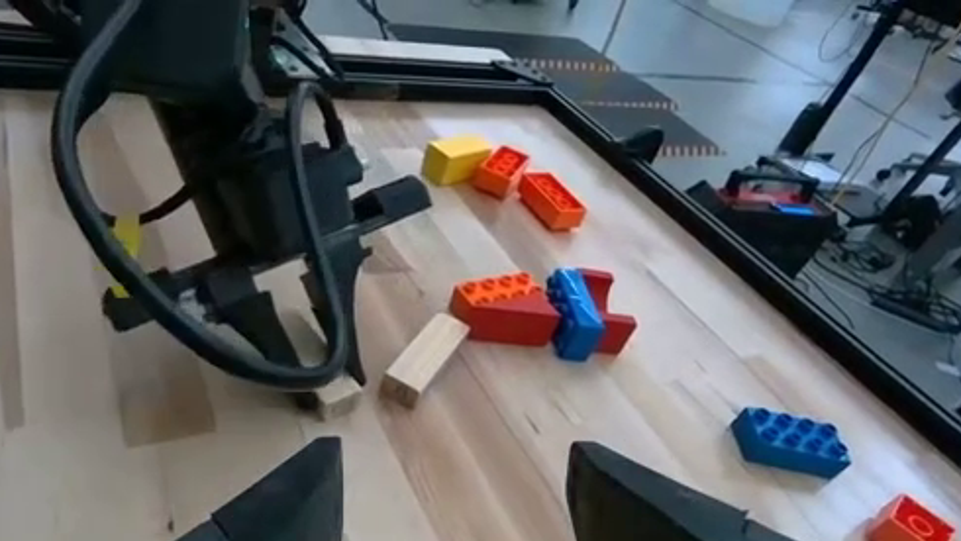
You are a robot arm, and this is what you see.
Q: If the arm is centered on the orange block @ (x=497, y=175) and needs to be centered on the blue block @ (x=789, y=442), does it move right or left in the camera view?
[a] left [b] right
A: [b]
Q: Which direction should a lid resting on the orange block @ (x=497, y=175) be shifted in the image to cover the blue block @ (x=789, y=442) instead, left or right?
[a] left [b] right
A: [b]
